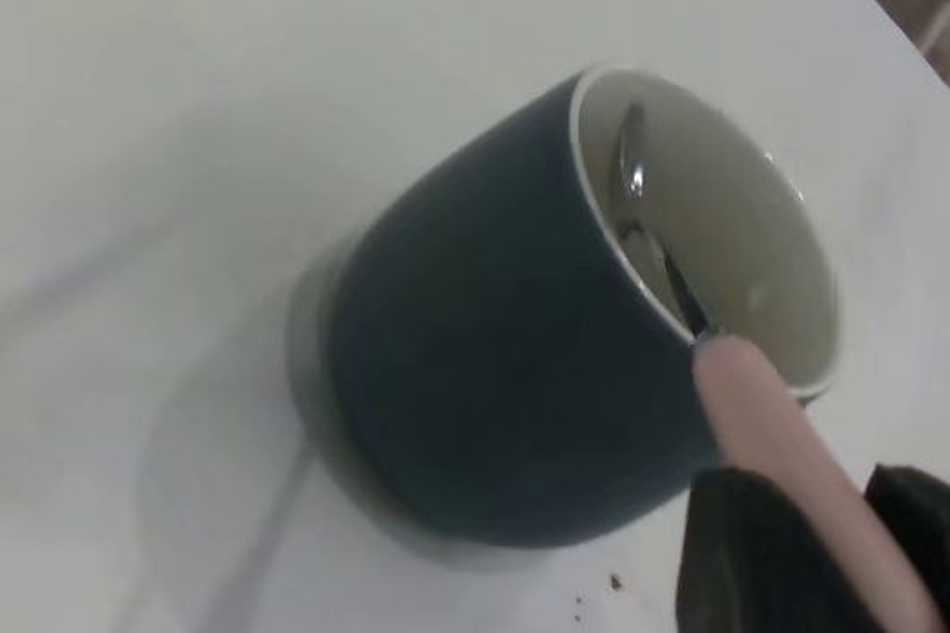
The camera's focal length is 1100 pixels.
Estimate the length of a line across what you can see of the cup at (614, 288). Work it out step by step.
Physical size ≈ 11.6 cm
Edge pixels: (368, 461), (780, 173)
Size in pixels = √((780 - 368)² + (461 - 173)²) = 503 px
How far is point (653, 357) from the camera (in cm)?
20.3
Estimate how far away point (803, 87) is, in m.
0.537
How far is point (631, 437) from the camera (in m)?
0.217
